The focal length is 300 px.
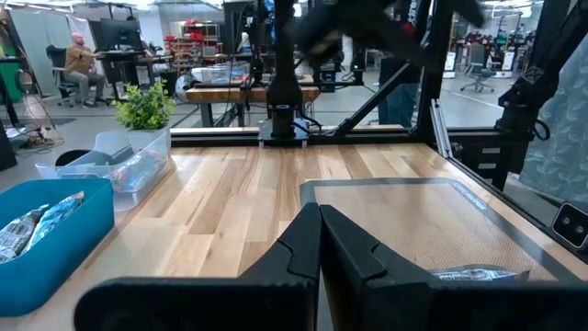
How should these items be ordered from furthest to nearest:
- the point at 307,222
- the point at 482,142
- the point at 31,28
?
the point at 31,28 > the point at 482,142 > the point at 307,222

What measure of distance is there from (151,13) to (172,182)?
175.67 inches

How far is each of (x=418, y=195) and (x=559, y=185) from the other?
2017mm

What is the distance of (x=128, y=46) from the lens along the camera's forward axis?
4079mm

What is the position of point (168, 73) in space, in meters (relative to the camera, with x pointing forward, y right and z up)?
(4.050, -1.748, 1.305)

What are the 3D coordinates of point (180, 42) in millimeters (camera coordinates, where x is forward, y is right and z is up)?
(4044, -1584, 1719)

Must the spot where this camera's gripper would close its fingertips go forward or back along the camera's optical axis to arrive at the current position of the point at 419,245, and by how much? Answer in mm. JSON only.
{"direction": "forward", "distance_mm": 284}

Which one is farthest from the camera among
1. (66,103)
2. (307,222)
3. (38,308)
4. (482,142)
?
(66,103)

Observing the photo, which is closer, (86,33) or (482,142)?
(482,142)

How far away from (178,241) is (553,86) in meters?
0.887

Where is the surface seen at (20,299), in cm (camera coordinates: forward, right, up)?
(28.7, -26.8, -12.7)

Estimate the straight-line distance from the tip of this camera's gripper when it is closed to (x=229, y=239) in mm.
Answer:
328

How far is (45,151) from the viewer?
2954mm

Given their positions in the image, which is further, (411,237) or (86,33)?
(86,33)

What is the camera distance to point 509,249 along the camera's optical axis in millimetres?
380

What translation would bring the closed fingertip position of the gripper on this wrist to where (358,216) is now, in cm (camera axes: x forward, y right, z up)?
(35.3, 8.7, -5.5)

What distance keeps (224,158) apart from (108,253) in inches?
13.65

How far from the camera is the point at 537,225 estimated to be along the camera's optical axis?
0.424 m

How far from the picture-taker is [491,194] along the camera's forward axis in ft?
1.694

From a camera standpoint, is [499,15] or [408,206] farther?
[499,15]

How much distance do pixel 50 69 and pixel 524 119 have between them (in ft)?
17.212

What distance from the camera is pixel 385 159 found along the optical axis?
2.206 ft

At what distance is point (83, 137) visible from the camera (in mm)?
3048

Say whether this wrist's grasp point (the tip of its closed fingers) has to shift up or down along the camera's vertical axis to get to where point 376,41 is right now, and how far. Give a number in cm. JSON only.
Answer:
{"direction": "up", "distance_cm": 12.8}

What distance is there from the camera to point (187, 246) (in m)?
0.396

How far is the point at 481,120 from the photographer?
9.468ft

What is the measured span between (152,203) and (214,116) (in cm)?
159.2
